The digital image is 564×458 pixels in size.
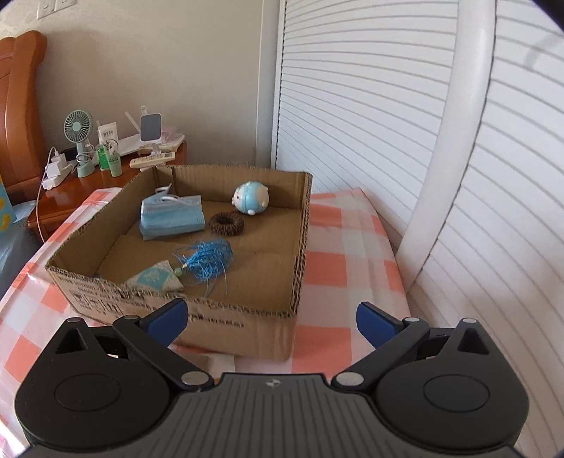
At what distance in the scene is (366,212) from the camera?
41.6 cm

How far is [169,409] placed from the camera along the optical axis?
0.043 meters

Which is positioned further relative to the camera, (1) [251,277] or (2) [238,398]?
(1) [251,277]

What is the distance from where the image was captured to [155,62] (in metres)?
0.674

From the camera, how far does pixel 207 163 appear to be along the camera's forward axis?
98.5 centimetres

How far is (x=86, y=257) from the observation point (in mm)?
254

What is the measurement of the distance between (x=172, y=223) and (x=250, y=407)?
0.303 m

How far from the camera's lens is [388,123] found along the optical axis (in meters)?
0.365

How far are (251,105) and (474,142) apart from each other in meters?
0.847

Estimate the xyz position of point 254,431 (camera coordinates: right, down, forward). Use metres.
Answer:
(-0.003, 0.035, 0.039)

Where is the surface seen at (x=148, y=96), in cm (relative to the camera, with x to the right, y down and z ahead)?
(-43.6, -50.9, 74.4)

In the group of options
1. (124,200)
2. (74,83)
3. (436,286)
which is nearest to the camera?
(436,286)

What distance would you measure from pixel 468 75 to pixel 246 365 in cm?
35.9

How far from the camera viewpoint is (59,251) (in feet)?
0.692

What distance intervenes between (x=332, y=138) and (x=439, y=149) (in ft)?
1.111

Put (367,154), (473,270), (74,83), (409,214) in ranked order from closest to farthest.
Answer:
(473,270) < (409,214) < (367,154) < (74,83)

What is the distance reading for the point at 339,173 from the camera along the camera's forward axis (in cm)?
55.1

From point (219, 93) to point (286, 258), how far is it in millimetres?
783

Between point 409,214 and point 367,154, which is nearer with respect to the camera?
point 409,214

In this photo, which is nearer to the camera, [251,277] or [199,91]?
[251,277]

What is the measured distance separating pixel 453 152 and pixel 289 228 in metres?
0.232

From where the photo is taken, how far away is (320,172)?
0.643 meters

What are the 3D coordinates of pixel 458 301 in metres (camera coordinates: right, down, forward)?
(0.217, 0.070, 0.246)
